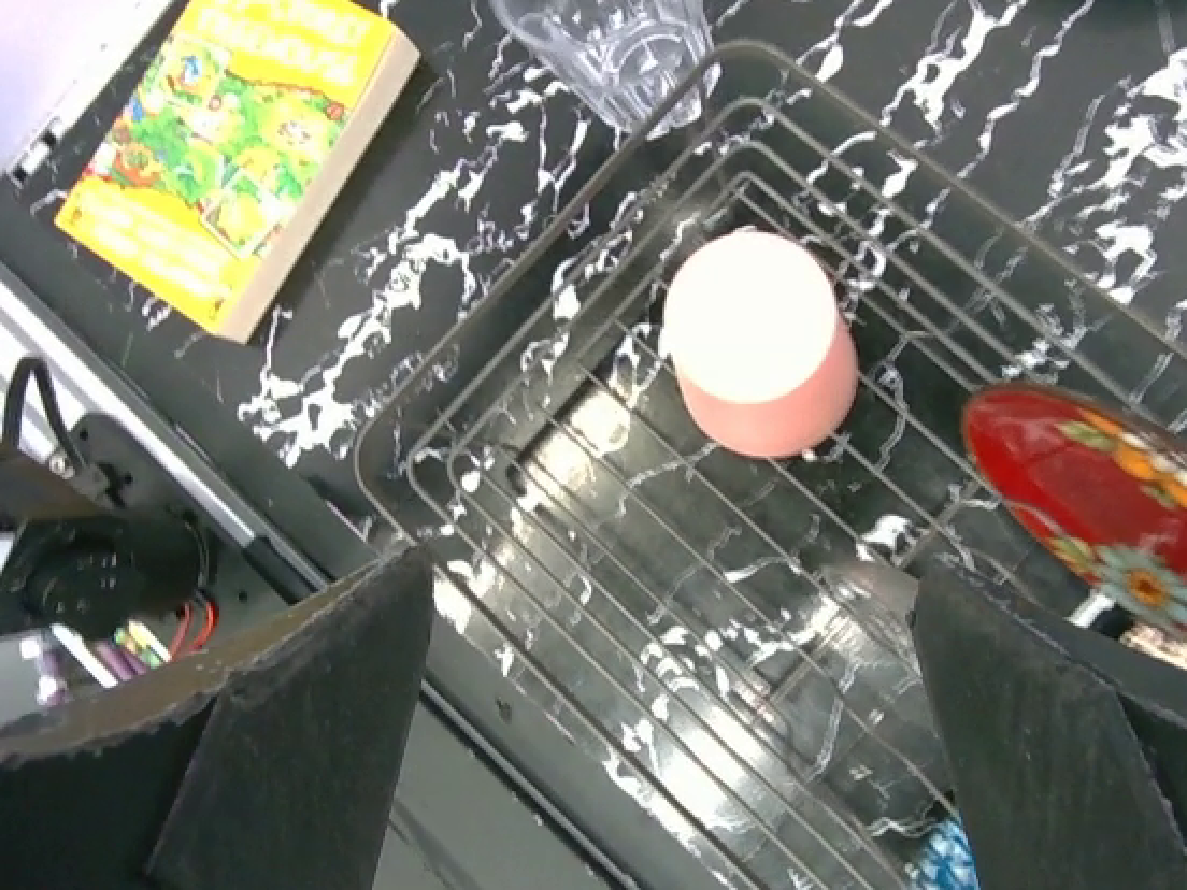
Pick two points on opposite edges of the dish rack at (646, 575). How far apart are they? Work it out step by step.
True span ≈ 35.6 cm
Opposite edges: (601, 764), (1072, 268)
Apparent span = √((1072 − 601)² + (764 − 268)²) = 684 px
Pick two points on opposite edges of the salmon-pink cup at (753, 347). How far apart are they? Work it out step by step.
True span ≈ 6.0 cm
Opposite edges: (679, 373), (841, 317)
Apparent span = √((841 − 679)² + (373 − 317)²) = 171 px
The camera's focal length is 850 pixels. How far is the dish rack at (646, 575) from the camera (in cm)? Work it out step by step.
Depth = focal length × true span / apparent span = 850 × 35.6 / 684 = 44.2 cm
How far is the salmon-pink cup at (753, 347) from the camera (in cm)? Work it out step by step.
Depth = focal length × true span / apparent span = 850 × 6.0 / 171 = 29.8 cm
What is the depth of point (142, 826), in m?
0.07
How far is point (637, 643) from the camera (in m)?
0.45
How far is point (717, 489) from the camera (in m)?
0.44
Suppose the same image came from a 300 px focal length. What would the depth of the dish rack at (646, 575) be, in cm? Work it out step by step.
Depth = focal length × true span / apparent span = 300 × 35.6 / 684 = 15.6 cm
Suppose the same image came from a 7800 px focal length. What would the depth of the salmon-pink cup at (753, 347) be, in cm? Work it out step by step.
Depth = focal length × true span / apparent span = 7800 × 6.0 / 171 = 273.7 cm
